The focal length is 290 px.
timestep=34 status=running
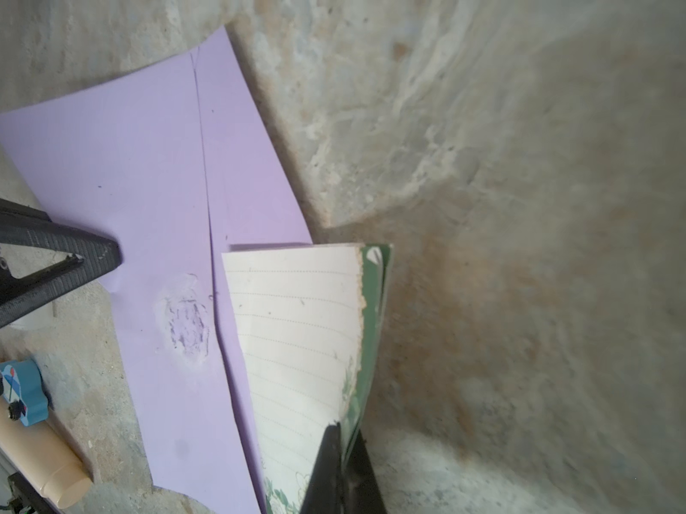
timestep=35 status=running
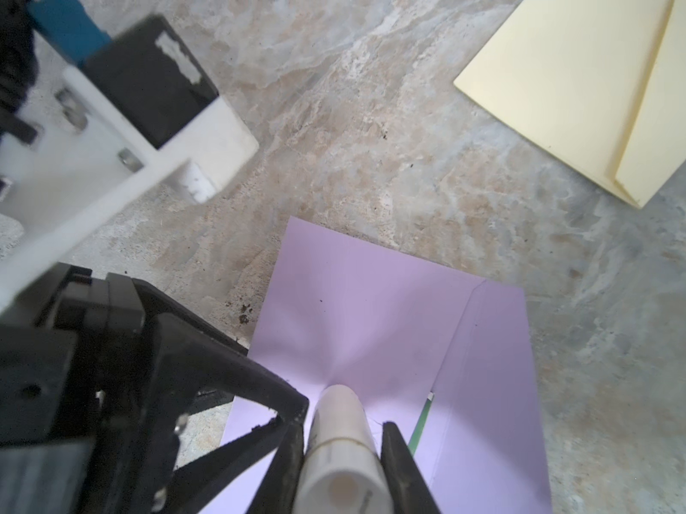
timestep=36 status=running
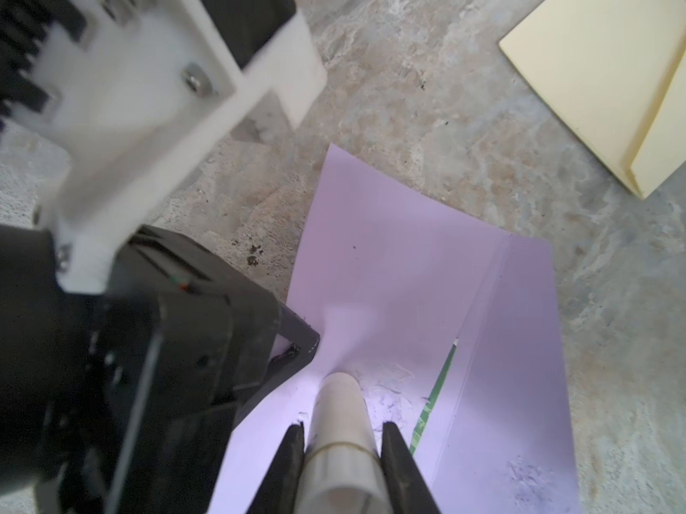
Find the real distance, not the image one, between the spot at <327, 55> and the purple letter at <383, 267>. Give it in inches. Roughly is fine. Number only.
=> 5
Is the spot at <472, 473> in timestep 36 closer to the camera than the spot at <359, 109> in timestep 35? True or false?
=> True
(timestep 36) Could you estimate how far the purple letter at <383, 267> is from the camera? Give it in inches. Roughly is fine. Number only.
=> 6
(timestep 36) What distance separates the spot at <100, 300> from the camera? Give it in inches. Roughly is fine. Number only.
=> 2
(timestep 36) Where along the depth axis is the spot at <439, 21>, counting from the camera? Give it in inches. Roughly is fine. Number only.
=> 7
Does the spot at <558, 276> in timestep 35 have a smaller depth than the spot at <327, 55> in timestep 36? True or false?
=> True
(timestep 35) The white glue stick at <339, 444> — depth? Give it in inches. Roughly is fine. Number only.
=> 3
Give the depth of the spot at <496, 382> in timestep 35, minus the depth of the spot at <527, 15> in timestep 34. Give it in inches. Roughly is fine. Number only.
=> 3
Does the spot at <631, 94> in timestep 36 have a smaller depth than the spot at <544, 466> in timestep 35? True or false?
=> False
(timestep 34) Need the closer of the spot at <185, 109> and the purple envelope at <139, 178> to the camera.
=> spot at <185, 109>
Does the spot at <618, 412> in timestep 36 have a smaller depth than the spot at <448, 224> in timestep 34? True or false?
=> False
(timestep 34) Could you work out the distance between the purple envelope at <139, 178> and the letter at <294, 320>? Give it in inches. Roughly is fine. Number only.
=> 4
